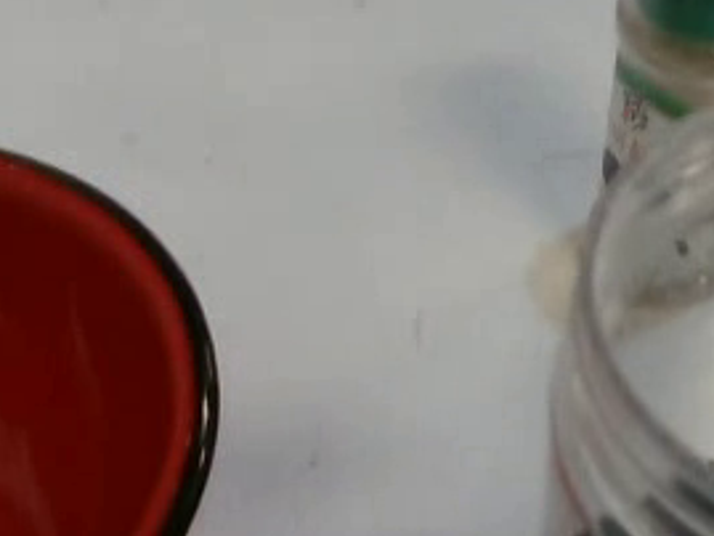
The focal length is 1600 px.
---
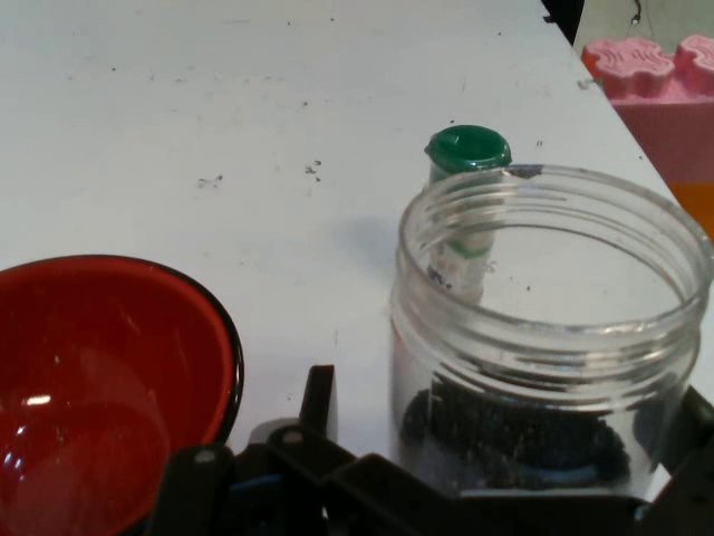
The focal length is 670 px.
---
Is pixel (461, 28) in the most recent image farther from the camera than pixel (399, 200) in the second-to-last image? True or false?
True

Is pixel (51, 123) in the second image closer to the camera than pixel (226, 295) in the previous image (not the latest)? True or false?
False

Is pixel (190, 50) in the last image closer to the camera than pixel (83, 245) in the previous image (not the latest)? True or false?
False

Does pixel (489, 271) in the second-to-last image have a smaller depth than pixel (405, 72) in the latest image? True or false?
True

